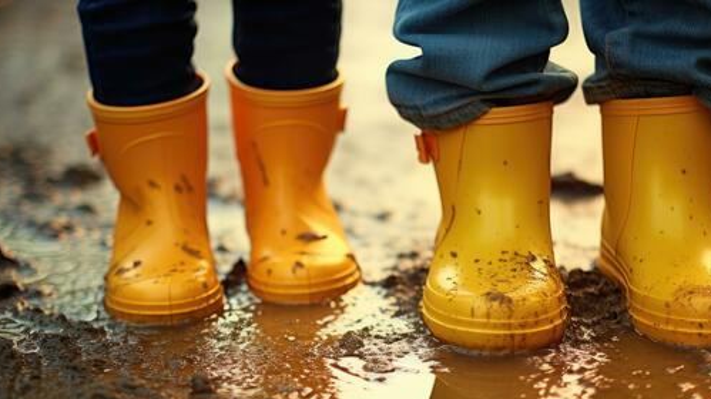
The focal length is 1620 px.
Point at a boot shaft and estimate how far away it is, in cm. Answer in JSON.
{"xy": [661, 168], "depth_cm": 131.7}
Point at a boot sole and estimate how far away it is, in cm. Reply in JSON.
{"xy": [688, 327], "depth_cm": 128.1}
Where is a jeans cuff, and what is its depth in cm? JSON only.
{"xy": [667, 89], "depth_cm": 130.5}
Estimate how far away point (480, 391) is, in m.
1.239
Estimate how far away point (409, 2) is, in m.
1.304
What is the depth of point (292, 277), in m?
1.395
